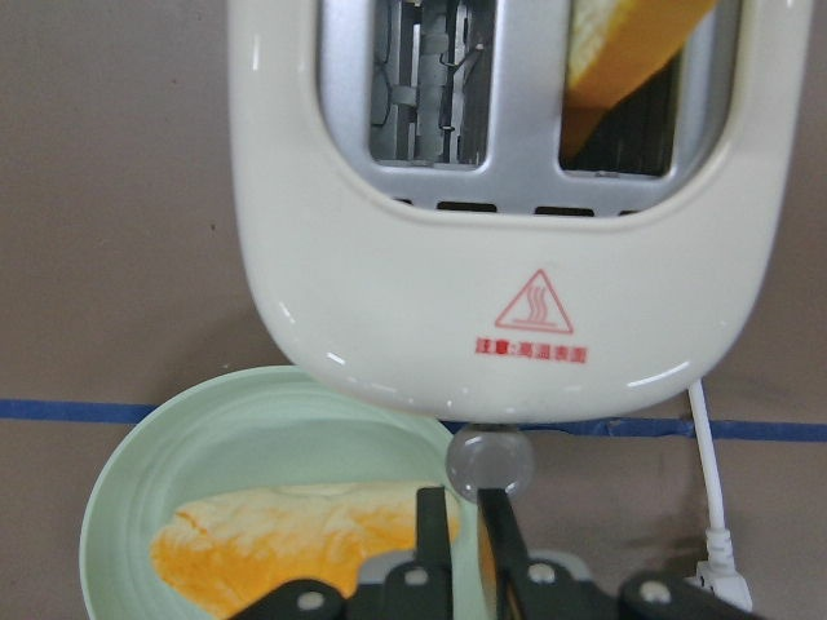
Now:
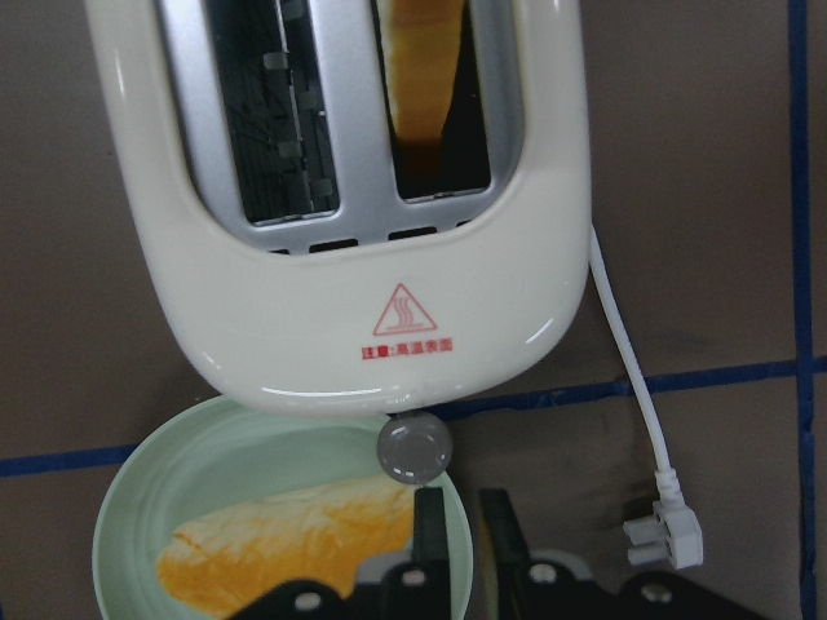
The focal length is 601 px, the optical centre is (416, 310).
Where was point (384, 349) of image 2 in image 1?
[503, 345]
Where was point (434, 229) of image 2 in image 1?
[592, 212]
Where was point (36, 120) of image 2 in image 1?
[104, 34]
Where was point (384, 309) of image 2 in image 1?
[515, 296]
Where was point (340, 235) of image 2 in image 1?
[476, 197]
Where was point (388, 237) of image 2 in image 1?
[534, 210]
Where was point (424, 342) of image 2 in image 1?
[553, 347]
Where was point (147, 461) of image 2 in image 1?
[162, 427]
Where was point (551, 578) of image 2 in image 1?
on the gripper
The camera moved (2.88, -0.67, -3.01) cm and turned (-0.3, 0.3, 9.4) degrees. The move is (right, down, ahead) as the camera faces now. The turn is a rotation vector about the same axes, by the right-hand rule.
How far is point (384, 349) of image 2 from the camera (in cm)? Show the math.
Same point in image 1: (503, 345)
Lens distortion: small
Corrected for the turn = (503, 345) rotated by (0.3, -0.3, -9.4) degrees = (504, 327)
Parallax in x = 504 − 384 = 120 px
Pixels from centre = 504 − 416 = 88 px
Depth = (focal length × move right − pixels from centre × move ahead) ÷ parallax = (601 × 2.88 − 88 × (-3.01)) ÷ 120 = (1730.88 − (-264.88)) ÷ 120 = 1995.76 ÷ 120 = 16.6 cm
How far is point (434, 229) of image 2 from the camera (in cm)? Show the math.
Same point in image 1: (592, 212)
Lens distortion: small
Corrected for the turn = (592, 212) rotated by (0.3, -0.3, -9.4) degrees = (570, 182)
Parallax in x = 570 − 434 = 136 px
Pixels from centre = 570 − 416 = 154 px
Depth = (focal length × move right − pixels from centre × move ahead) ÷ parallax = (601 × 2.88 − 154 × (-3.01)) ÷ 136 = (1730.88 − (-463.54)) ÷ 136 = 2194.42 ÷ 136 = 16.1 cm
